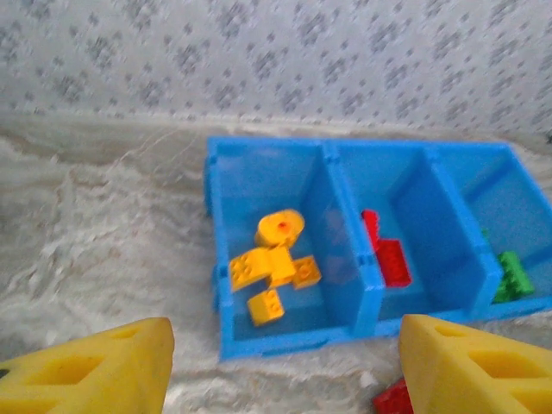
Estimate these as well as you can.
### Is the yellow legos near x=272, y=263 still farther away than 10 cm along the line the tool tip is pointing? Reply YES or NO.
YES

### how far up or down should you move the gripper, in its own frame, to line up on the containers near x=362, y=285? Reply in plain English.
For the arm to point straight at the containers near x=362, y=285, its up/down shift in the gripper's own frame is 6 in down.

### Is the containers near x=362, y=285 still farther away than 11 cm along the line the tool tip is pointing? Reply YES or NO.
YES

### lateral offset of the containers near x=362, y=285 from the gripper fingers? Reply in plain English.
For the fingers to line up with the containers near x=362, y=285, the hand should shift 3 in right.

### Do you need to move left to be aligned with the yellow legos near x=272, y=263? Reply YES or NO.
YES

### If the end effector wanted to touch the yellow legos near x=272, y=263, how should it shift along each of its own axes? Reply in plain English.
The fingertips will meet the yellow legos near x=272, y=263 after a gripper-frame move of 1 in left, 7 in down and 11 in forward.

